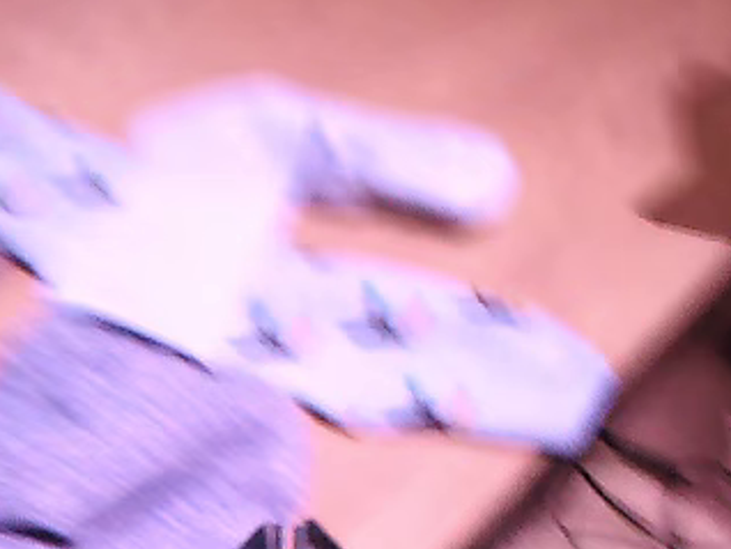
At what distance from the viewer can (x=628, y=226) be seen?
1.546ft

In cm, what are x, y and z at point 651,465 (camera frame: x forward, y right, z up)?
(147.5, 39.1, -26.4)

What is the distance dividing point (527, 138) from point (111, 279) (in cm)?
21.6

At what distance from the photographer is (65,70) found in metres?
0.456

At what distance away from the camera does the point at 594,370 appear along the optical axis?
38.5 centimetres

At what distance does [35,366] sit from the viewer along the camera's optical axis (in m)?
0.319

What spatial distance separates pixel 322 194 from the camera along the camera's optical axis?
431mm

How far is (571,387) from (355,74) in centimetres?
19.9

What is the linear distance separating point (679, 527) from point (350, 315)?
1.156m

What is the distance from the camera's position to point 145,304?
1.232 feet

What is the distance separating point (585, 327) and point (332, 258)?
10.5 centimetres

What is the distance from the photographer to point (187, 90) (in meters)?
0.464

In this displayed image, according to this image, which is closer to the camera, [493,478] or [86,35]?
[493,478]

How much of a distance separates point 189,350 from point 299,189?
0.317ft

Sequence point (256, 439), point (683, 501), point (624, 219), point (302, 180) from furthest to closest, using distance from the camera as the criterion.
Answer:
point (683, 501) → point (624, 219) → point (302, 180) → point (256, 439)

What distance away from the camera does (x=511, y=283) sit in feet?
1.407

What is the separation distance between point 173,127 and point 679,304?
222 mm

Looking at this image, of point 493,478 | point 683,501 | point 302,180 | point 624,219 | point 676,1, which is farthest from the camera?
point 683,501

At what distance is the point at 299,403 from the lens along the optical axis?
36.2cm

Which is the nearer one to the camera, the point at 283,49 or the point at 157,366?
the point at 157,366

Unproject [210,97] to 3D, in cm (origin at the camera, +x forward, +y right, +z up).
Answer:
(46.2, -6.9, 7.9)

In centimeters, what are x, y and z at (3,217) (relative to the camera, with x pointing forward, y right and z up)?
(38.1, -13.6, 2.2)
